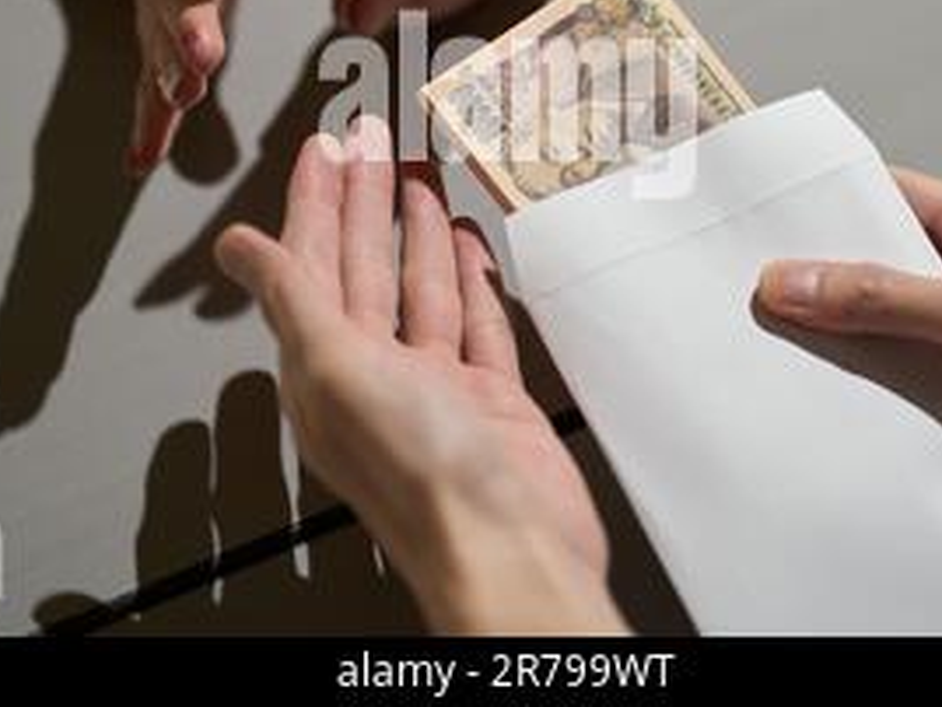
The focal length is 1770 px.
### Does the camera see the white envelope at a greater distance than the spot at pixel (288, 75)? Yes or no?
No.

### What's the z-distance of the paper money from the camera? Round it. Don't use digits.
Fifty-five centimetres.

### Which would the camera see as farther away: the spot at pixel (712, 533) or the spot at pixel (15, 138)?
The spot at pixel (15, 138).

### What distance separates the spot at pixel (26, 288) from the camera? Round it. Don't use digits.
Fifty-five centimetres.

